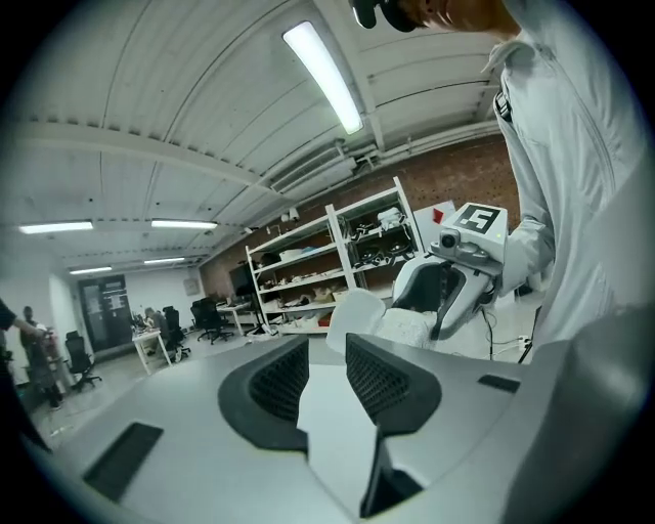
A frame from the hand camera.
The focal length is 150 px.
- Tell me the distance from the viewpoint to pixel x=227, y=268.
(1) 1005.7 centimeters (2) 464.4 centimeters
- 2
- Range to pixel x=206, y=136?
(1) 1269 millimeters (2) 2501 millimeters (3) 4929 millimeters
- 1
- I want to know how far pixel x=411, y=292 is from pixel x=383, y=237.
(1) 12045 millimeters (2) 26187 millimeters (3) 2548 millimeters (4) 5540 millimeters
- 3
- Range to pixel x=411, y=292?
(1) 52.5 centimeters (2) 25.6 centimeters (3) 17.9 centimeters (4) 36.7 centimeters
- 3
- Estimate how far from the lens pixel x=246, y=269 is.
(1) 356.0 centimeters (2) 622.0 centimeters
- 1
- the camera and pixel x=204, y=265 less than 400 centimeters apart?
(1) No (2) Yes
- 1
